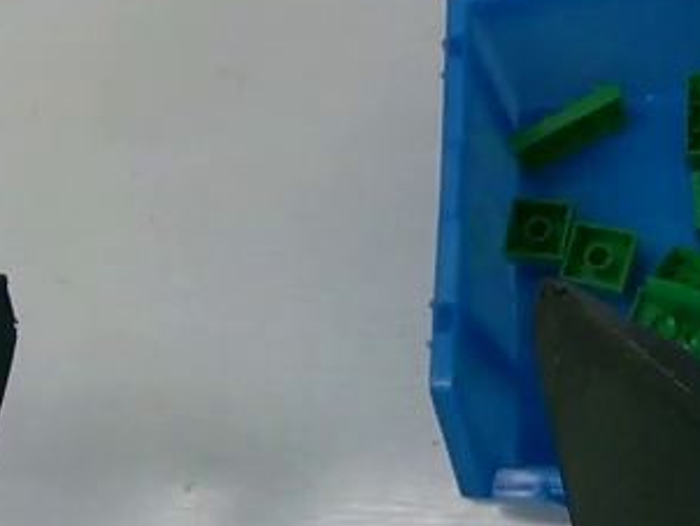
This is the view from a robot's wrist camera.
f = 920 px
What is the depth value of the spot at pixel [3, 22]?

0.735 m.

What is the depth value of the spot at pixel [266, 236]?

0.569 m.

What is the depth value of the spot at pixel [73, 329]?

0.597 m.

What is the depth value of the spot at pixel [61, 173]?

0.649 m.

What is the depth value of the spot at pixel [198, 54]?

0.642 m.

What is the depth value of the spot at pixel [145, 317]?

0.580 m.

